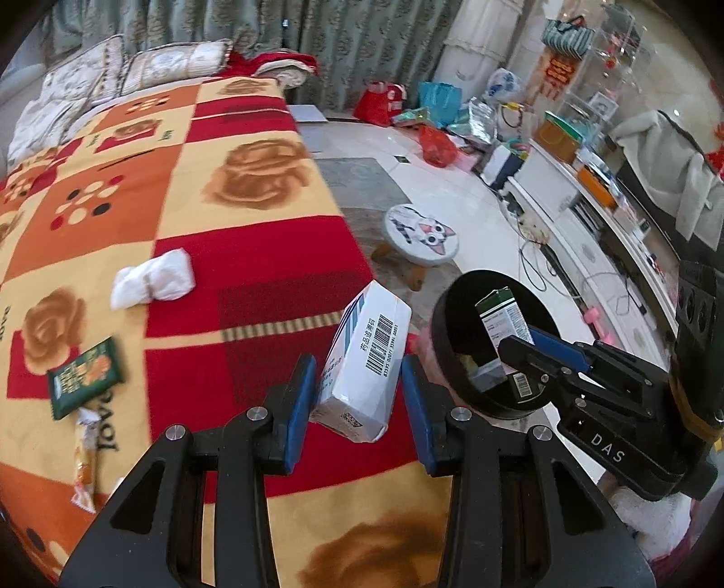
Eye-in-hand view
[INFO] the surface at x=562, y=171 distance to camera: 109.5cm.
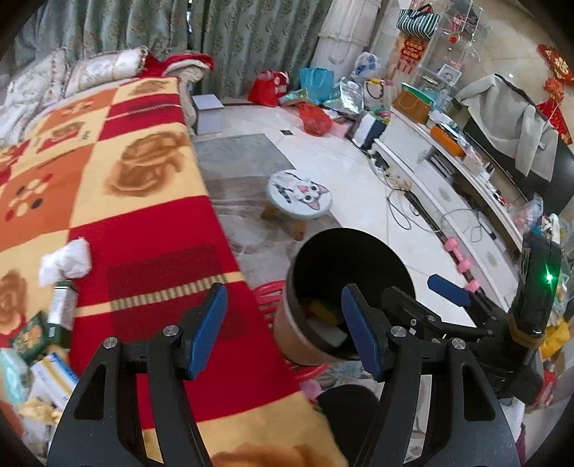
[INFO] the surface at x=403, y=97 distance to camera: 115.2cm.
